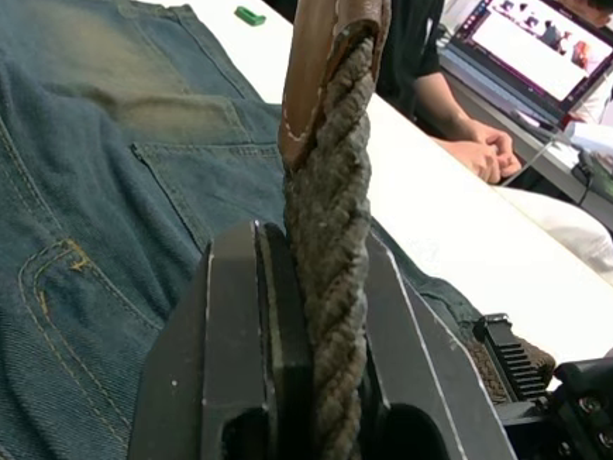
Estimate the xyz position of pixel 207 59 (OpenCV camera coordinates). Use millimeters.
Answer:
(-89, -151, 485)

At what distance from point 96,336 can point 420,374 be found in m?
0.18

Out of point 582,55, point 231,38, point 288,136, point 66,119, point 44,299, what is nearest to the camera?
point 288,136

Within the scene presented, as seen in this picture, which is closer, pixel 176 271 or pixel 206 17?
pixel 176 271

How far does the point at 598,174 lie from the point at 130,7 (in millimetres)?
1118

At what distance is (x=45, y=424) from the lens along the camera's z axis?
17.8 centimetres

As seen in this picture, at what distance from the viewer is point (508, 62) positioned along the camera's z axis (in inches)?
57.17

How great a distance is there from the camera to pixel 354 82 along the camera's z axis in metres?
0.07

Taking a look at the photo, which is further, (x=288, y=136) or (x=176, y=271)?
(x=176, y=271)

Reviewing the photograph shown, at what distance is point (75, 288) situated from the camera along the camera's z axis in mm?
221

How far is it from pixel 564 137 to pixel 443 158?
2.760 ft

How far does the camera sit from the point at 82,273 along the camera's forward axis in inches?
9.00

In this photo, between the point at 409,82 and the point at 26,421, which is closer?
the point at 26,421

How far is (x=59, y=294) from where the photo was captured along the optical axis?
0.705 ft

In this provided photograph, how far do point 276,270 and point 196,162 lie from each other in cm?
28.4

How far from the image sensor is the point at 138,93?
0.36 m

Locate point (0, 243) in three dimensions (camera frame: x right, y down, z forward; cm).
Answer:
(-12.5, 0.6, 21.7)

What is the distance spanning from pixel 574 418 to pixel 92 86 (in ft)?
0.99

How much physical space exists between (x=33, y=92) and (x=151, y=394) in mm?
262

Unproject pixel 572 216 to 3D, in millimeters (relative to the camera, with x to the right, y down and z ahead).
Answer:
(453, -23, 990)

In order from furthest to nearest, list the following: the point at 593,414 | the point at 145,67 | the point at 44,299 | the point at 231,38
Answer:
the point at 231,38
the point at 145,67
the point at 44,299
the point at 593,414

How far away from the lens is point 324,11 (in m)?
0.07

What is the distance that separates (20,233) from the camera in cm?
22.5
